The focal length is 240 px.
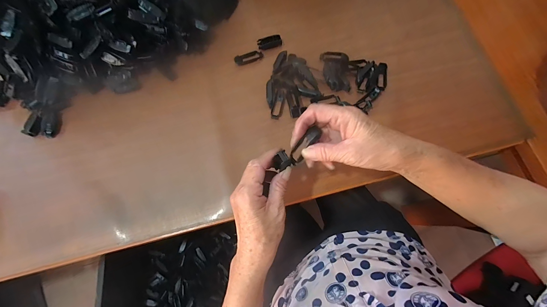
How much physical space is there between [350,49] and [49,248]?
63.8 cm

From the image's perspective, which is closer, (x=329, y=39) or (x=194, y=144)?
(x=194, y=144)

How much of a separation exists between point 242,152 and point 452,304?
339 millimetres

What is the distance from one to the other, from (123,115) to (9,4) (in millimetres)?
266

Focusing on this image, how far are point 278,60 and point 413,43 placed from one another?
0.273 meters

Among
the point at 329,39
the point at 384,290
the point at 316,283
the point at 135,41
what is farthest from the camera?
the point at 329,39

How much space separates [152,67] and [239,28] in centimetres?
19.9

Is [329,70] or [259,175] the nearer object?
[259,175]

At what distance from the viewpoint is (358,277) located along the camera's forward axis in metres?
0.340

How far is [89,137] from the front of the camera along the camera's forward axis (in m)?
0.440

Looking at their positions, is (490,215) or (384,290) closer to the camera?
(490,215)

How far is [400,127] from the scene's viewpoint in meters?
0.437

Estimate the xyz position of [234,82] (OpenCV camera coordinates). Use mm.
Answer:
(-76, -140, 469)

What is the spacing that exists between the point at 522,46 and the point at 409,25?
0.814 ft

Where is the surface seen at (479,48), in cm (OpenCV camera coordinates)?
(42.2, -21.4, 48.8)

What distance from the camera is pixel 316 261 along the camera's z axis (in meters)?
0.427

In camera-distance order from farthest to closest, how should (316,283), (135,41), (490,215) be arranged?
(135,41) → (316,283) → (490,215)

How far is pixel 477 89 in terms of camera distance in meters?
0.458

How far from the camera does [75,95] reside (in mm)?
453

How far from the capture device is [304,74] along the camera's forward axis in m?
0.451

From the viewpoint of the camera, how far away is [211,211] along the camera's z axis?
39.6cm

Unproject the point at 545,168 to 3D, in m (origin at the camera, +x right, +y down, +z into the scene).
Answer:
(0.486, 0.027, 0.427)

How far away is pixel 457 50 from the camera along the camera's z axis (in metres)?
0.481
